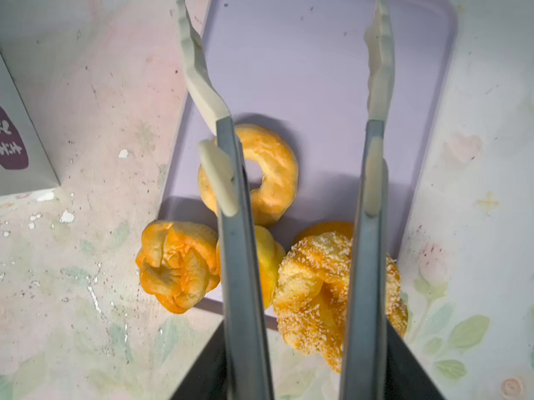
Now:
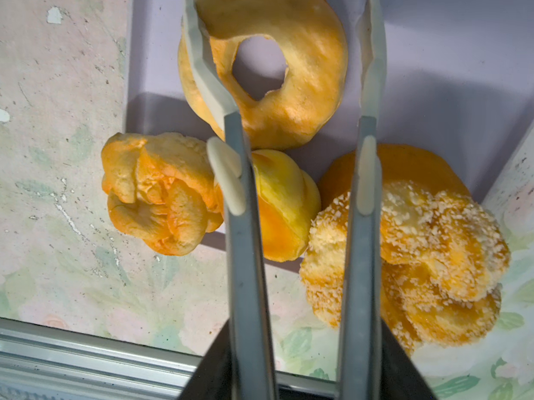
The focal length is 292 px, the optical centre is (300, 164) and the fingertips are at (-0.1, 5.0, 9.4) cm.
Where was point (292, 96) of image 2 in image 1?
[266, 191]
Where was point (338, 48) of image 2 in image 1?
[292, 163]
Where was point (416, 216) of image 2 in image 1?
[338, 249]
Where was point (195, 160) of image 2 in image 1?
[204, 234]
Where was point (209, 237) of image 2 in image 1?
[206, 302]
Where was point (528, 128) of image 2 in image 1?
[411, 205]
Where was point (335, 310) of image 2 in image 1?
[298, 331]
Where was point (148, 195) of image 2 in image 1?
[169, 262]
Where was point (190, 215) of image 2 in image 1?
[198, 273]
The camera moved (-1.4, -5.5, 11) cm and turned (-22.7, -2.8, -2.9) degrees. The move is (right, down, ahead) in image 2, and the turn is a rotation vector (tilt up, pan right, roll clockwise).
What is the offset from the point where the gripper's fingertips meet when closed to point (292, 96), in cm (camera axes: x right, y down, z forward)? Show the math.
In image 1: (266, 191)
Lens distortion: small, but non-square pixels can throw off triangulation
Depth ~ 18.2 cm
Right of the camera ~ -0.5 cm
Down from the camera ~ -4.0 cm
From the fingertips = (right, down, depth) - fingertips = (-0.5, -4.0, 18.2) - (-0.1, 5.0, 9.4) = (-0.4, -9.0, 8.8) cm
Between the fingers? no
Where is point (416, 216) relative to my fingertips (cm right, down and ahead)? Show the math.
In image 1: (338, 249)
Lens distortion: small
With the camera's turn undone = (338, 249) rotated by (22.7, 2.8, 2.9) degrees = (350, 133)
Disparity in y = 133 - 216 = -83 px
Pixels from centre = 133 - 164 = -31 px
Depth = (focal length * move down - pixels from centre * move ahead) / disparity = (292 * (-5.5) - (-31) * 11) / (-83) = (-1606 - (-341)) / (-83) = -1265 / (-83) = 15.2 cm
Right of the camera ~ 6.1 cm
Down from the camera ~ 2.5 cm
From the fingertips = (right, down, depth) - fingertips = (6.1, 2.5, 15.2) - (-0.1, 5.0, 9.4) = (6.2, -2.5, 5.8) cm
Between the fingers? no
